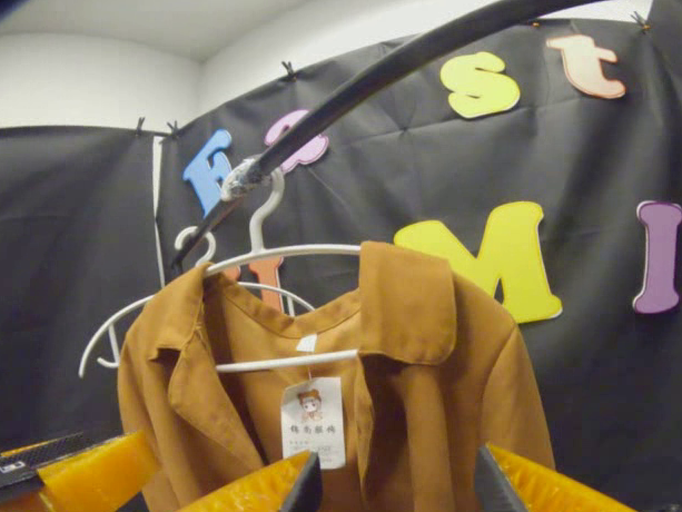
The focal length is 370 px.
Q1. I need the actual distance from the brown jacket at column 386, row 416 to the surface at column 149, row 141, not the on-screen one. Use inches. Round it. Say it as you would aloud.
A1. Forty-nine inches

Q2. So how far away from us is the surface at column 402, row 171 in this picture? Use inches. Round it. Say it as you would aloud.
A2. Thirty-three inches

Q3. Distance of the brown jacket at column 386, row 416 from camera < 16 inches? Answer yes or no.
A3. Yes

